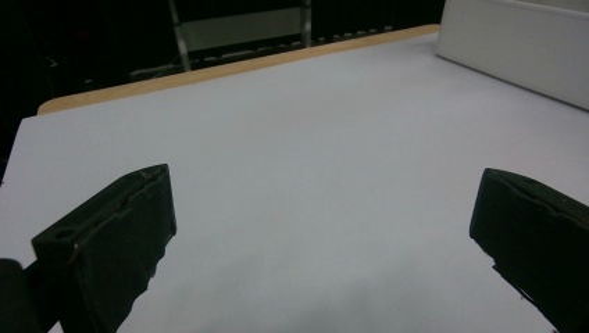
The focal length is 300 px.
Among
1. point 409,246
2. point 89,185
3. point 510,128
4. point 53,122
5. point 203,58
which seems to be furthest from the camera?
point 203,58

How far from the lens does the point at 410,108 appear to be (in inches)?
13.93

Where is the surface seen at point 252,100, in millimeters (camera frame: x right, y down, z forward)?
(-52, -82, 374)

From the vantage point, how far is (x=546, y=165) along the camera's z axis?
271mm

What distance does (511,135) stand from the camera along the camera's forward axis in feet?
1.01

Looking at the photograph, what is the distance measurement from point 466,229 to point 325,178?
11.2 centimetres

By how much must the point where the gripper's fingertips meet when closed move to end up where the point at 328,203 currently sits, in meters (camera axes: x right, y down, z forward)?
(0.017, 0.021, 0.124)

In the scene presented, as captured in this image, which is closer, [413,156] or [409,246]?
[409,246]

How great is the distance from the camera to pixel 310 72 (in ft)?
1.45

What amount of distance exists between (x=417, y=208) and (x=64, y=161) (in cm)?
31.9

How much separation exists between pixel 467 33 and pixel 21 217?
0.55 metres

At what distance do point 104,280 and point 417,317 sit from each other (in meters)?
0.17

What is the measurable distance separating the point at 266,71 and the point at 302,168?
23.2cm

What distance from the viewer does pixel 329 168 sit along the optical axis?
27.1 cm

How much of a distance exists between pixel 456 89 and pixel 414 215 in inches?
9.67

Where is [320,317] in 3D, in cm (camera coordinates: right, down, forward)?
(1.4, 8.5, 17.0)

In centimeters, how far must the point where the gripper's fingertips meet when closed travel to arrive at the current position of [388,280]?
10.8

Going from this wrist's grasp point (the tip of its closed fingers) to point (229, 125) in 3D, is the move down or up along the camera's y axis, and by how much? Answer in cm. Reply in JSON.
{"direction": "up", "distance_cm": 5.3}

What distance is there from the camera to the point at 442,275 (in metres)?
0.19

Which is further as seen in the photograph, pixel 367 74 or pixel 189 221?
pixel 367 74

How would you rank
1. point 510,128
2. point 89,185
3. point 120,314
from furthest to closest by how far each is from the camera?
point 510,128 > point 89,185 > point 120,314

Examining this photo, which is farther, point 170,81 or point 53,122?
point 170,81

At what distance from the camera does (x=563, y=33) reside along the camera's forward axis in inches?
13.19

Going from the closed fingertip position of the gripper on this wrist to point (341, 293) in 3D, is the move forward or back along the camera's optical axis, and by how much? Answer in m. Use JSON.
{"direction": "forward", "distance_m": 0.067}

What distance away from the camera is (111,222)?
0.06 metres

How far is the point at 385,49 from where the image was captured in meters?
0.51

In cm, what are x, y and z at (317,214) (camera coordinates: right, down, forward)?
(1.7, 3.6, 22.9)
